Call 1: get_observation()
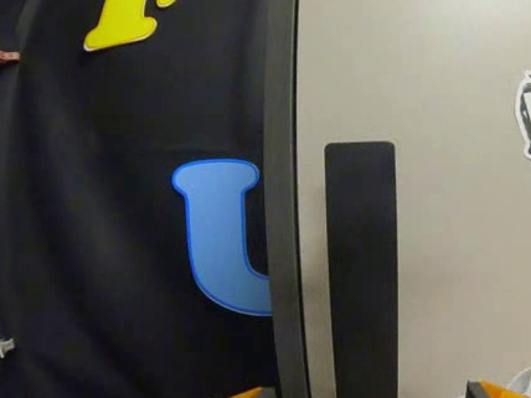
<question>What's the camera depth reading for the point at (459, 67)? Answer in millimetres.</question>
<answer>Roughly 178 mm</answer>
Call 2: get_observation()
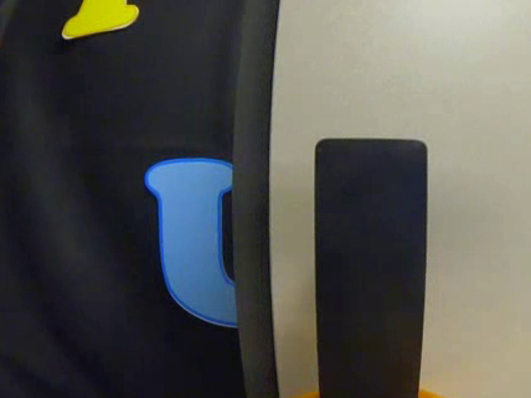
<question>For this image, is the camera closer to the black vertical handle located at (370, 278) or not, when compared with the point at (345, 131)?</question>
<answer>Yes</answer>
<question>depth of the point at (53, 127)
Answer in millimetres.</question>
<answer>Roughly 669 mm</answer>
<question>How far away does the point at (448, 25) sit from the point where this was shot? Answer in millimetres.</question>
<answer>Roughly 132 mm</answer>
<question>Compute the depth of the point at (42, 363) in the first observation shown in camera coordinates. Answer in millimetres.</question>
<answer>Roughly 711 mm</answer>
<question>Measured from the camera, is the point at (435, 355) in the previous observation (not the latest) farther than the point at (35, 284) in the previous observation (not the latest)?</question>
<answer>No</answer>
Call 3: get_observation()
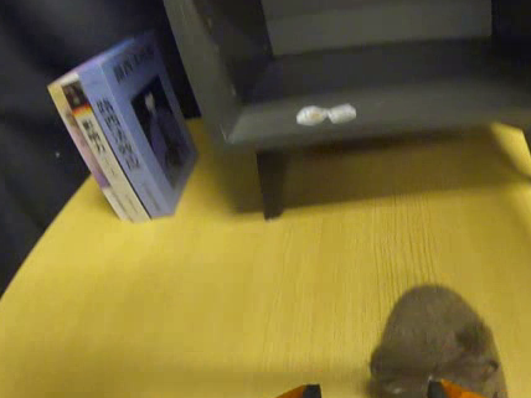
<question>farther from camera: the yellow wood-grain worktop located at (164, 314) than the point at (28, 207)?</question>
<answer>No</answer>
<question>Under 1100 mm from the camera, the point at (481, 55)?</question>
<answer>Yes</answer>
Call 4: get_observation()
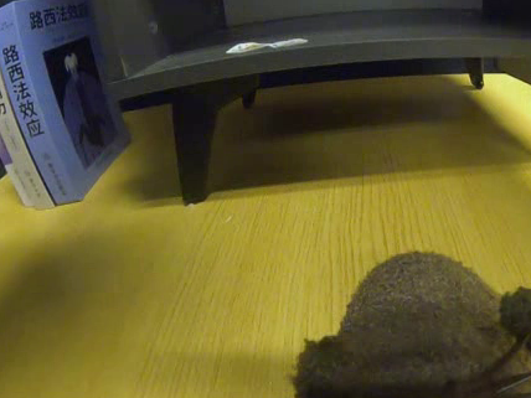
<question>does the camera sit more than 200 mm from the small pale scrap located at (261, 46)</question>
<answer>Yes</answer>
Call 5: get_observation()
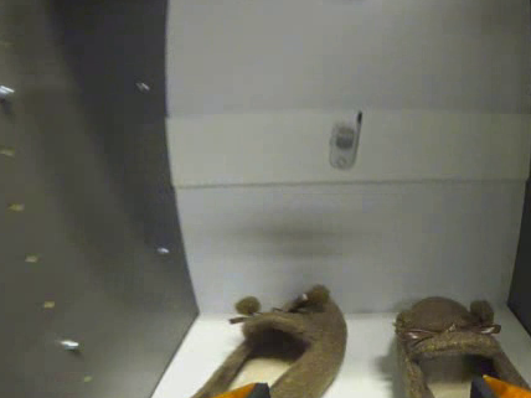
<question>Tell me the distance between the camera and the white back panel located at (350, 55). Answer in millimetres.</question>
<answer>Roughly 324 mm</answer>
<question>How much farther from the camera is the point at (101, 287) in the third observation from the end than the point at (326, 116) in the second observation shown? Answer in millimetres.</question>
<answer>323 mm</answer>
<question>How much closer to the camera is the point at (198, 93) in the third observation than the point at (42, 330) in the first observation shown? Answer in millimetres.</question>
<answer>354 mm</answer>
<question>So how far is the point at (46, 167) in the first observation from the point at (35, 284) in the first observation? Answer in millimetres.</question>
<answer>Roughly 264 mm</answer>
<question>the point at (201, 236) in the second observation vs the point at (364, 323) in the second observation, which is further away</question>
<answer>The point at (201, 236) in the second observation</answer>
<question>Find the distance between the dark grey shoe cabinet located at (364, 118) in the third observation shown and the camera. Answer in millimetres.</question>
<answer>Roughly 371 mm</answer>
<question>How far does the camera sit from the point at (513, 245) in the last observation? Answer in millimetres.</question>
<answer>Roughly 336 mm</answer>
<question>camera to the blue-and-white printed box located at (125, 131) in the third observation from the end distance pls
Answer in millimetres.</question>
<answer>Roughly 466 mm</answer>
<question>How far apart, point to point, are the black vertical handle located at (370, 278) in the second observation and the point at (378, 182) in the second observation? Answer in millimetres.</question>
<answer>Roughly 28 mm</answer>
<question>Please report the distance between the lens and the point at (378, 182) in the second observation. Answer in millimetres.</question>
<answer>Roughly 96 mm</answer>
